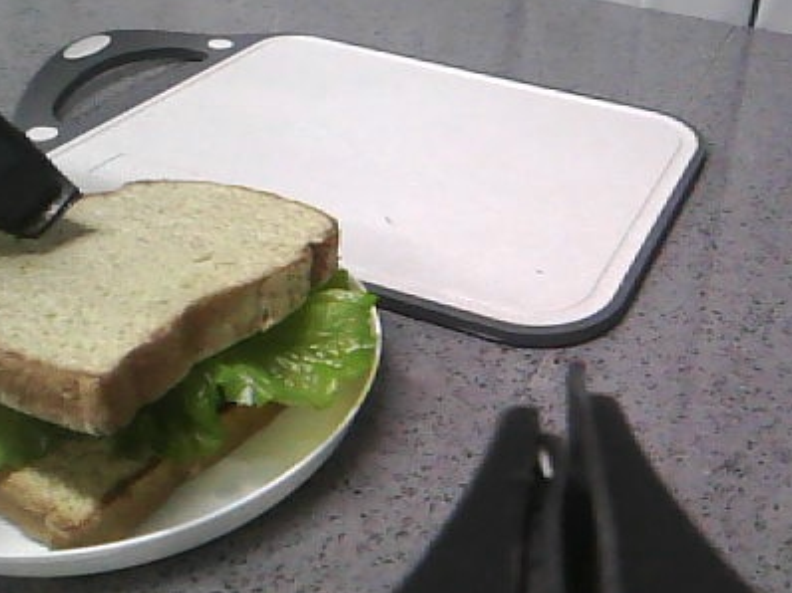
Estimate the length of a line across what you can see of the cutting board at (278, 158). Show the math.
Physical span ≈ 35.8 cm
Opposite edges: (22, 100), (656, 244)
Span in pixels = sqrt((656 - 22)^2 + (244 - 100)^2) = 650 px
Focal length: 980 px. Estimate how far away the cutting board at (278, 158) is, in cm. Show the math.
Distance = focal length * physical span / span in pixels = 980 * 35.8 / 650 = 54.0 cm
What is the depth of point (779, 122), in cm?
62.7
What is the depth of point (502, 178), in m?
0.524
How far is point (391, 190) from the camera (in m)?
0.503
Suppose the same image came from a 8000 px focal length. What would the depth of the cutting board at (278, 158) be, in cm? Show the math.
Distance = focal length * physical span / span in pixels = 8000 * 35.8 / 650 = 440.6 cm
